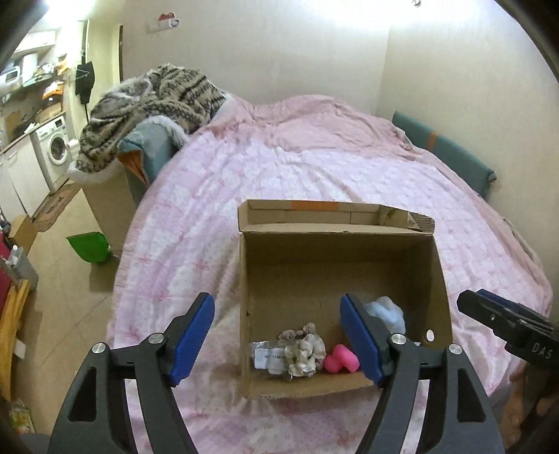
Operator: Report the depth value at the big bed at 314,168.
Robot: 725 mm.
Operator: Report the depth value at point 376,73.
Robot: 1297 mm.
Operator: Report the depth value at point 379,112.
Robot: 1514 mm.
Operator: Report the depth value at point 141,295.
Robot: 295 mm.
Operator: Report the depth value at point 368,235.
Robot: 262 mm.
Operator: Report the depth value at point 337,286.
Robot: 330 mm.
